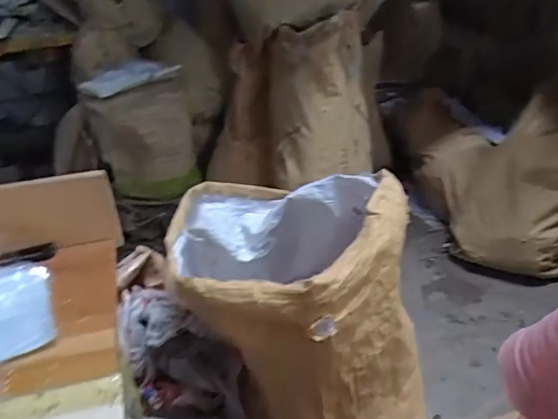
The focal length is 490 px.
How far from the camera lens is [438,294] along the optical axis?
1565 millimetres

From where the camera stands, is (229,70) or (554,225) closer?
(554,225)

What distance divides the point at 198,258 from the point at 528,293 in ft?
3.914

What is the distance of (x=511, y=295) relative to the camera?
154.6cm

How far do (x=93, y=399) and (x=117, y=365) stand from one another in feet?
0.126

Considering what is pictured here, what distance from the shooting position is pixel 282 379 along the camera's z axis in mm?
510

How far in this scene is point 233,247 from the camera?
2.549 feet

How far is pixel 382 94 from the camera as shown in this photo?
1.998 meters

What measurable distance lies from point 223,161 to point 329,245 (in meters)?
1.300

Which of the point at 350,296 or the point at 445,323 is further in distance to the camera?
the point at 445,323

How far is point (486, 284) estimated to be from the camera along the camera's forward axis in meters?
1.588

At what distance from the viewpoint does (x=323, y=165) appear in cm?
156.8

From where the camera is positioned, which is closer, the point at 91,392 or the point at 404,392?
the point at 91,392

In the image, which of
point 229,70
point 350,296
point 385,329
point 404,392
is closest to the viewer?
point 350,296

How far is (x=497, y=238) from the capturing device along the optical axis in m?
1.534

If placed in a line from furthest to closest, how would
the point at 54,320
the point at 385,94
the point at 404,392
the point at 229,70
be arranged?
the point at 385,94
the point at 229,70
the point at 404,392
the point at 54,320

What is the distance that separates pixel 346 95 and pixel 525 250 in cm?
72.4

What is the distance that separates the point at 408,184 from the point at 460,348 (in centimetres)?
69.3

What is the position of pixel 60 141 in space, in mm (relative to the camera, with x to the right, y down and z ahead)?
(-831, -260, 1851)

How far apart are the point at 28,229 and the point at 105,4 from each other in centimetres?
164.4

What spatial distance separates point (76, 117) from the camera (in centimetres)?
173.4

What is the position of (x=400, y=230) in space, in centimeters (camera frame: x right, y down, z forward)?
(13.7, 2.3, 56.0)

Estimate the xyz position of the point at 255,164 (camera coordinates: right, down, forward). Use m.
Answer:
(-0.099, -0.185, 2.014)
